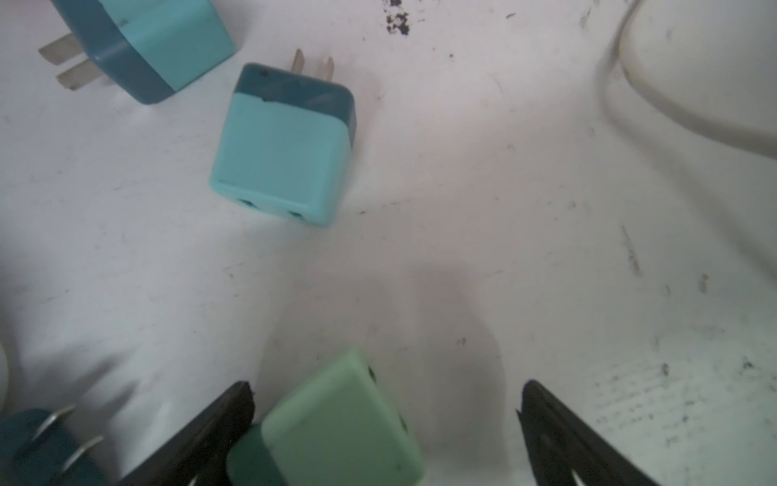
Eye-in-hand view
Would turning the camera right swing it toward or away from the blue plug located at [155, 43]?
away from
If the image were rotated 90 degrees counterclockwise, would the teal plug located at [289, 125] be above or below the blue plug located at [155, 43]?
above
